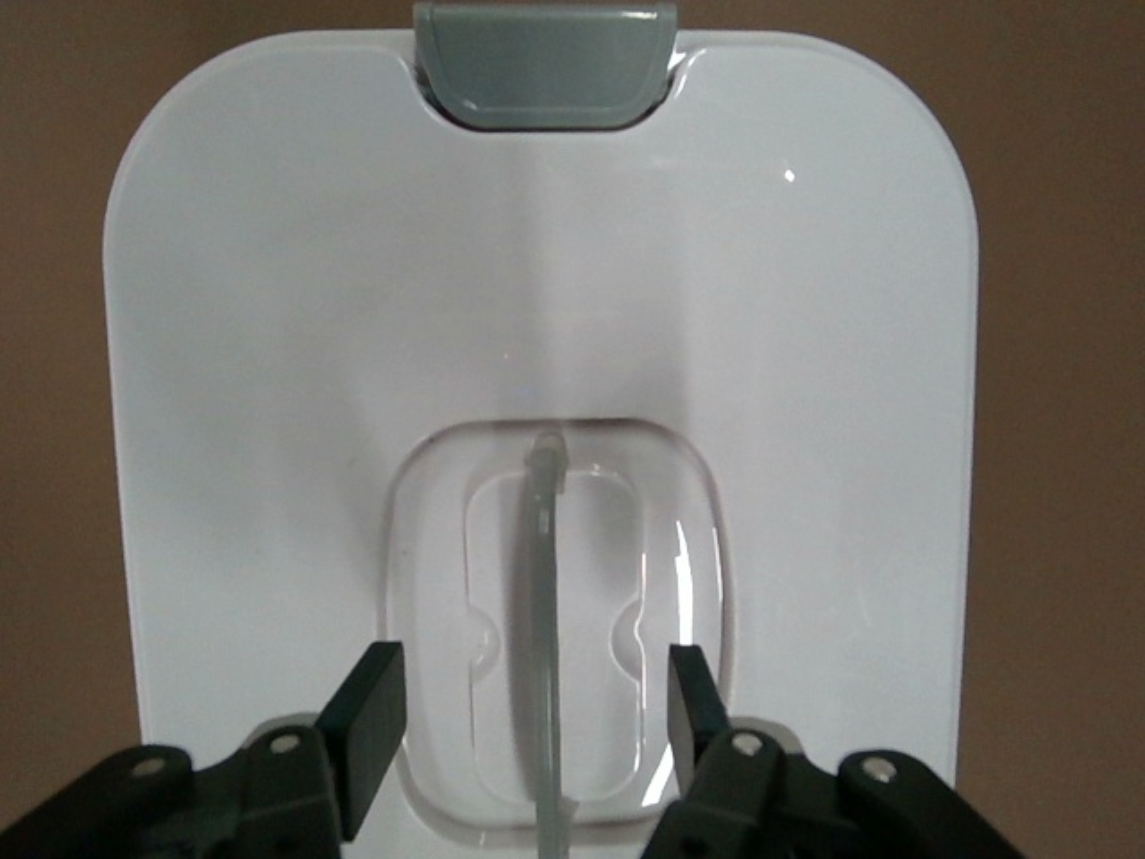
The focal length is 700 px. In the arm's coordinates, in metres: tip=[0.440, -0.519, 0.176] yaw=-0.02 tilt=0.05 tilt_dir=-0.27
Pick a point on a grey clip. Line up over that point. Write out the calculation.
Grey clip: at (503, 67)
Where the gripper would land: (536, 652)
Error right in the image ≈ -0.004 m
Error up in the image ≈ 0.153 m
Image right, in the arm's axes = (cos(yaw), sin(yaw)) = (cos(-0.02), sin(-0.02)) = (1.000, -0.020)
Image up, in the arm's axes = (-sin(yaw), cos(yaw)) = (0.020, 1.000)
Move = error right × image right + error up × image up = -0.004 × (1.000, -0.020) + 0.153 × (0.020, 1.000) = (-0.001, 0.153) m
Target = tip + move = (0.440, -0.519) + (-0.001, 0.153) = (0.439, -0.366) m
Distance to move = √((-0.001)² + 0.153²) = 0.153 m
Lined up to begin with (within 0.02 m)? 0.153 ≥ 0.02, so no
